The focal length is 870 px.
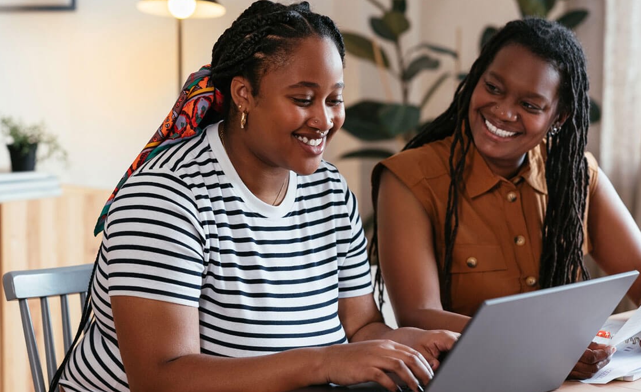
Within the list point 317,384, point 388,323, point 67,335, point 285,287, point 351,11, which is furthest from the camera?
point 351,11

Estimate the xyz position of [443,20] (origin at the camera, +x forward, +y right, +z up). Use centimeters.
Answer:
(401, 56, 81)

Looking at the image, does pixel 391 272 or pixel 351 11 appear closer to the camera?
pixel 391 272

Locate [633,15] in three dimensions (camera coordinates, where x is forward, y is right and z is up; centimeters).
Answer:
(340, 121, 70)

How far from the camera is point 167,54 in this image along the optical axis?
3229 millimetres

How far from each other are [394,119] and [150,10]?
1071 mm

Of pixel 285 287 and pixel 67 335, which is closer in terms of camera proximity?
pixel 285 287

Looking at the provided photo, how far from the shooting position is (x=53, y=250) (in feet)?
8.29

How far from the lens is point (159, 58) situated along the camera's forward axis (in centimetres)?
321

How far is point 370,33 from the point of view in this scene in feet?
13.0

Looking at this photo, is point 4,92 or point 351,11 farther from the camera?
point 351,11

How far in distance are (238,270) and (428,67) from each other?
238cm

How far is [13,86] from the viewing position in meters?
2.77

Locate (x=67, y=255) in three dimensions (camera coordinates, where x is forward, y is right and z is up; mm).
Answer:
(2562, -741, -173)

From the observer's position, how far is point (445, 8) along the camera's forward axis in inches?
158

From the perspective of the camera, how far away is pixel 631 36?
11.2 feet

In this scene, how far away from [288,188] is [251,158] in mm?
100

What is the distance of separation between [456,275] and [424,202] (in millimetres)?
170

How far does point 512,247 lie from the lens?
1838 mm

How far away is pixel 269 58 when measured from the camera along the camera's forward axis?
54.9 inches

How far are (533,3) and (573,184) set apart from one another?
1711 mm

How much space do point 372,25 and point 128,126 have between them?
109 cm

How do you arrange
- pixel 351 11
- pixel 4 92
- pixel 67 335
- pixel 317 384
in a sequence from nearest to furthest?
pixel 317 384 < pixel 67 335 < pixel 4 92 < pixel 351 11
